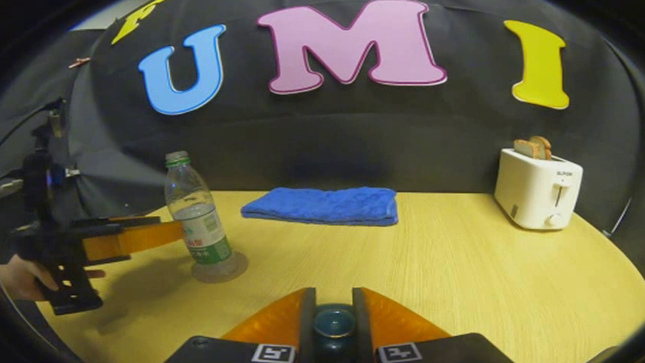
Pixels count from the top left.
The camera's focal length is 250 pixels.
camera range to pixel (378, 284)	30 cm
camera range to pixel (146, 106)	64 cm
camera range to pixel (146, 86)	59 cm
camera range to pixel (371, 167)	61 cm
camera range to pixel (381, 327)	9 cm
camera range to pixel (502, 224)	40 cm
